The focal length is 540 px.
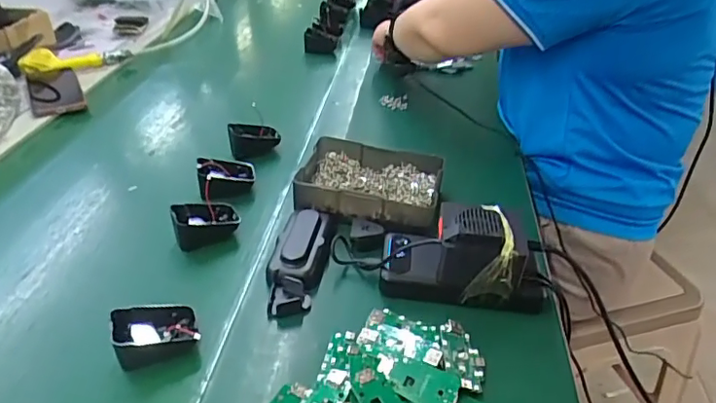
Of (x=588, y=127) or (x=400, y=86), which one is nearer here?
(x=588, y=127)

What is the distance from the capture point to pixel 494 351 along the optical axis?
465 millimetres

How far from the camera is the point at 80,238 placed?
60.0 centimetres

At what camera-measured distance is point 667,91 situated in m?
0.72

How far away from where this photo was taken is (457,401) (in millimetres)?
416

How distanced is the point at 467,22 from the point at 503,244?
0.44 m

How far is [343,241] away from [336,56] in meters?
0.65

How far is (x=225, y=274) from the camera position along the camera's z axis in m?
0.56

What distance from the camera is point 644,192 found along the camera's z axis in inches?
29.30

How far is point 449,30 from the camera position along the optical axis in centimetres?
78.4

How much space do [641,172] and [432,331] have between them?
0.44m

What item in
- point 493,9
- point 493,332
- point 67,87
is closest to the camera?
point 493,332

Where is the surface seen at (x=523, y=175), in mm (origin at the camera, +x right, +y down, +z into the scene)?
(249, -39, 815)

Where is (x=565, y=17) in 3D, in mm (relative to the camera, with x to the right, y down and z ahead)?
(269, -238, 701)

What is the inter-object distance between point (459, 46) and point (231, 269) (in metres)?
0.50

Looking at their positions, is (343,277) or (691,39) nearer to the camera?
(343,277)

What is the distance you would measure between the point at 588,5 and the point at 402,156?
30.7 centimetres

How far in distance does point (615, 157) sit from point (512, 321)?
352 mm

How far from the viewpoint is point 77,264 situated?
22.04 inches

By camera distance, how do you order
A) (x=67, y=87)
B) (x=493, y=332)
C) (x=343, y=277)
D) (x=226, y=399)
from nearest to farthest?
(x=226, y=399)
(x=493, y=332)
(x=343, y=277)
(x=67, y=87)

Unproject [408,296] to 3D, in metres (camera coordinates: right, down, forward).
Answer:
(0.048, 0.091, 0.518)

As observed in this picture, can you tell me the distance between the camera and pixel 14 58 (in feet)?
3.15
